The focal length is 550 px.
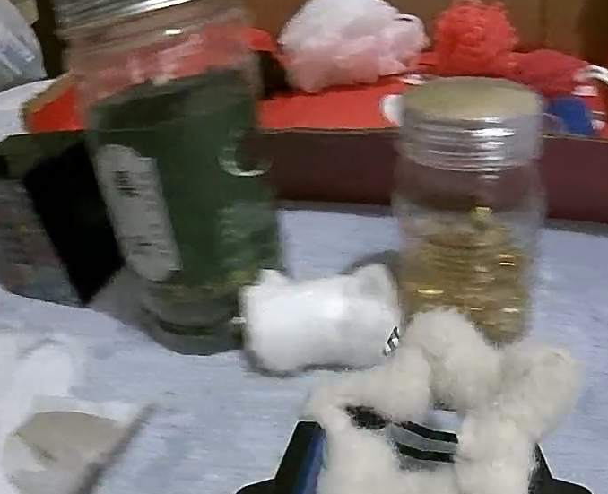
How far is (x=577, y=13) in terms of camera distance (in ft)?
1.22

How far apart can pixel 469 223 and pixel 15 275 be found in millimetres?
207

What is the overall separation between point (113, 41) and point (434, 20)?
35.6 centimetres

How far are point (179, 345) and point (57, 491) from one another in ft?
0.24

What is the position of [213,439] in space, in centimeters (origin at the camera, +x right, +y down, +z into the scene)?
(-2.8, 5.6, 15.5)

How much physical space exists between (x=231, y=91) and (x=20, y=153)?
12.1cm

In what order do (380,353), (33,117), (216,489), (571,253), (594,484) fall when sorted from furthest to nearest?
(33,117) > (571,253) > (380,353) > (216,489) > (594,484)

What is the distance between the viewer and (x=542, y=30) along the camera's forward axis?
391 mm

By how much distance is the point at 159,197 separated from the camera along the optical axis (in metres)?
0.16

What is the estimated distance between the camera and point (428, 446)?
0.11 meters

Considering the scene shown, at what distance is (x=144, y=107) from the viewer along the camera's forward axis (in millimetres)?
144

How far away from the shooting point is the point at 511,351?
0.11 m

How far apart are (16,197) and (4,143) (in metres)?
0.06

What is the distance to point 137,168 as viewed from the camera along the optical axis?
0.500 ft

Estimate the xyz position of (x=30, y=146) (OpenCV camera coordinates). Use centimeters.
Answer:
(-12.2, -4.6, 22.2)

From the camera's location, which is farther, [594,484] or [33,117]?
[33,117]

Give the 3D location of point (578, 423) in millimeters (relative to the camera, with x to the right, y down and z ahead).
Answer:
(75, 49, 134)

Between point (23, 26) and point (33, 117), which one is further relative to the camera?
point (23, 26)

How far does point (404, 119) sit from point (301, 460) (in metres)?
0.09

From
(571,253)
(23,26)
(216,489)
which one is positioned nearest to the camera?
(216,489)

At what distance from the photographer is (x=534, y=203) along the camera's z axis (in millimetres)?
143

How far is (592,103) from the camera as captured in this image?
1.033 ft

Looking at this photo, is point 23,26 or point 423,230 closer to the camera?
point 423,230
